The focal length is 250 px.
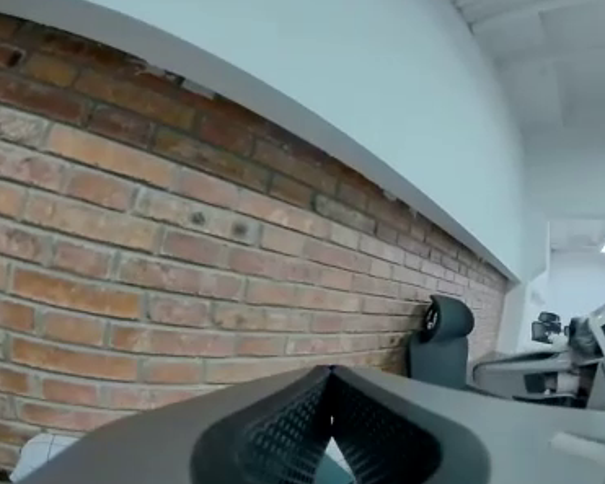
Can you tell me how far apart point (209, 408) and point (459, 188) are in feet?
3.135

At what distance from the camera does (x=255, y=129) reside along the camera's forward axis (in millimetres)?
494

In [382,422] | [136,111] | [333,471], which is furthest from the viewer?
[136,111]

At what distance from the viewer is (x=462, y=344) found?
0.900 m

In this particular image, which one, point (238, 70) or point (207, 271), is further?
point (207, 271)

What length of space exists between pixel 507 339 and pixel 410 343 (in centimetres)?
193.0

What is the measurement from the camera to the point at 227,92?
0.396 metres

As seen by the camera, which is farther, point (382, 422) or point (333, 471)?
point (333, 471)

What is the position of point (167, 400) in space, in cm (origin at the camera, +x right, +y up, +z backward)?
(-26.4, -29.9, -39.7)

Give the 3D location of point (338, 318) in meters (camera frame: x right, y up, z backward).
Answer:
(0.094, -0.205, -0.634)

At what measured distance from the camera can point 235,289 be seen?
481 millimetres

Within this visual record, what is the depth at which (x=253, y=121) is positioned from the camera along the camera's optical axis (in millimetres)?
491

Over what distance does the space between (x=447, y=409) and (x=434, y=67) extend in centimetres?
101.9

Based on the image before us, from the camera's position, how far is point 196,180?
1.429 feet

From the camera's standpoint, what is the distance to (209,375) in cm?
44.6

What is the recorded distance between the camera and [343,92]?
1.474 ft

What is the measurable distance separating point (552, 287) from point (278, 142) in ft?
25.861

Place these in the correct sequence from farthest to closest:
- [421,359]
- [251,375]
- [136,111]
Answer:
[421,359]
[251,375]
[136,111]

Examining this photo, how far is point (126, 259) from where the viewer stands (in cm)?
37.2

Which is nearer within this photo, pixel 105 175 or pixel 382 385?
pixel 382 385

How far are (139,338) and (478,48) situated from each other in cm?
211.9

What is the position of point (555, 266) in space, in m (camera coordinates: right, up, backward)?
(6.705, -0.646, -4.624)

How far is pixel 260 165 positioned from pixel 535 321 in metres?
4.905
